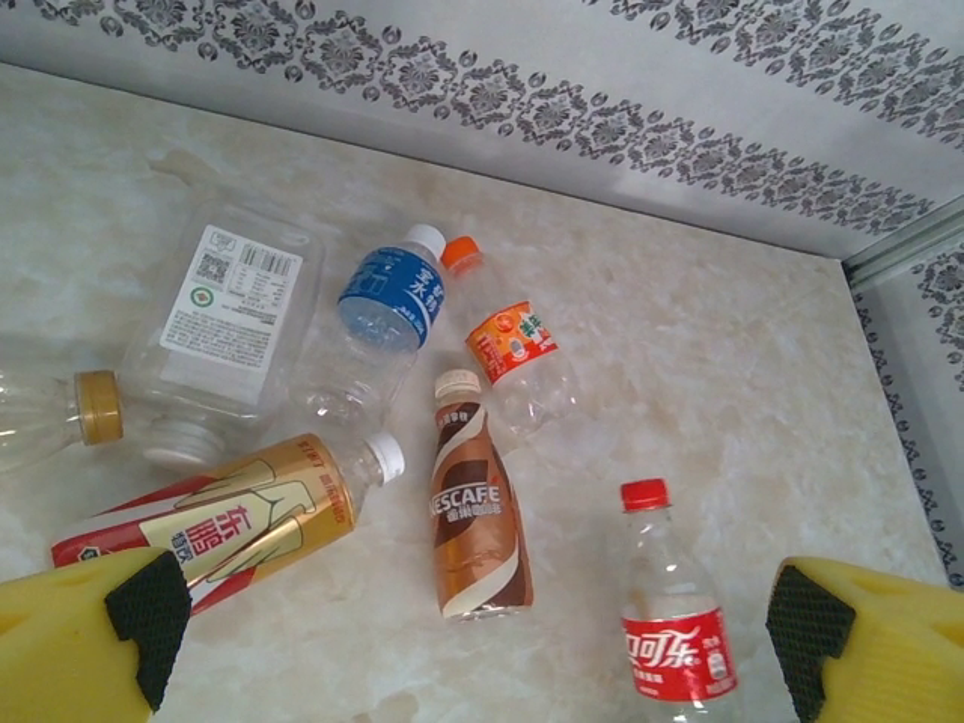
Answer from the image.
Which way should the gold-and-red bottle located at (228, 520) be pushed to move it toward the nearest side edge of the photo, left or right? Left.
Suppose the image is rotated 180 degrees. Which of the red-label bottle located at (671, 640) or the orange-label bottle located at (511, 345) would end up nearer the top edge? The red-label bottle.
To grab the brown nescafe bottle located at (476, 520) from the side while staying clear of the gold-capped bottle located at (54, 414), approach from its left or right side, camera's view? Right.
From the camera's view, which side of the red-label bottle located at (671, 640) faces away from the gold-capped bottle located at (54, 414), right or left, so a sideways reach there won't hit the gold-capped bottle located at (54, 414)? Right.
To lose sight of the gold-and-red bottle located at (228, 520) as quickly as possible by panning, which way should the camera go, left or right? Right.
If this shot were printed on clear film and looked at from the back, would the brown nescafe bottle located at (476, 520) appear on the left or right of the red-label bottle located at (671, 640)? Right.
